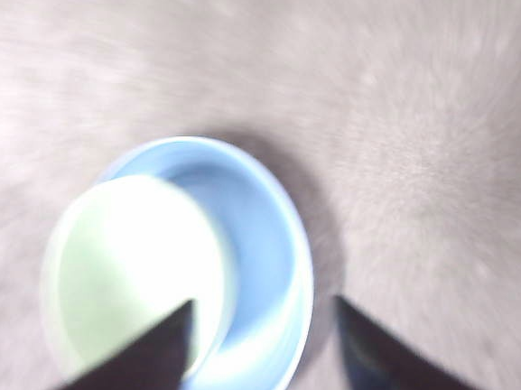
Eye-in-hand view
Prompt: how far from the blue plate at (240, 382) are the gripper tips right now
Response: About 15.6cm from the blue plate.

